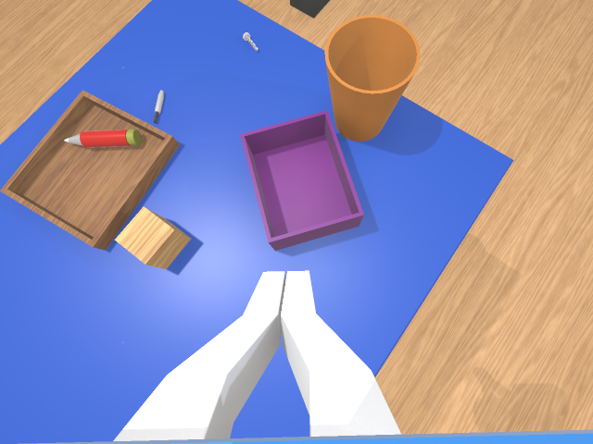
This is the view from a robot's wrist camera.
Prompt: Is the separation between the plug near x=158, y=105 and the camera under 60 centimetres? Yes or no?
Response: Yes

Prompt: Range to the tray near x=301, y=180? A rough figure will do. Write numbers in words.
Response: Thirty-six centimetres

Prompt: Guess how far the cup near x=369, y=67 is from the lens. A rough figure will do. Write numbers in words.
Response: Thirty-four centimetres

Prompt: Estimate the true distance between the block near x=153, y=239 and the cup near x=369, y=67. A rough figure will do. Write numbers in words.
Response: Twenty-eight centimetres

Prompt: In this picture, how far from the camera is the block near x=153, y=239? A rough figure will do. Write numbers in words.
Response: Thirty-two centimetres

